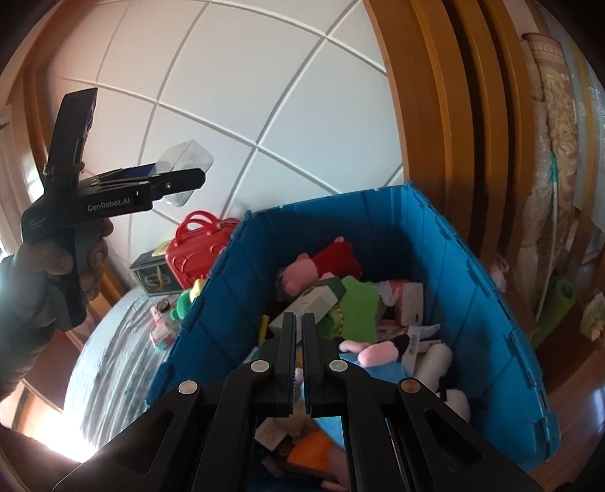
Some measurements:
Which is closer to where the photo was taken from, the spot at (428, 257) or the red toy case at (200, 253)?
The spot at (428, 257)
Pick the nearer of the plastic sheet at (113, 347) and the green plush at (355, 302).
The green plush
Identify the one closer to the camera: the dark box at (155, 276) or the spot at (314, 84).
The spot at (314, 84)
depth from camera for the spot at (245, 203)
807 millimeters
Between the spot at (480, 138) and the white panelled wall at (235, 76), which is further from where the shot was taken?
The white panelled wall at (235, 76)
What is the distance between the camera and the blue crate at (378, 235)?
581 millimeters
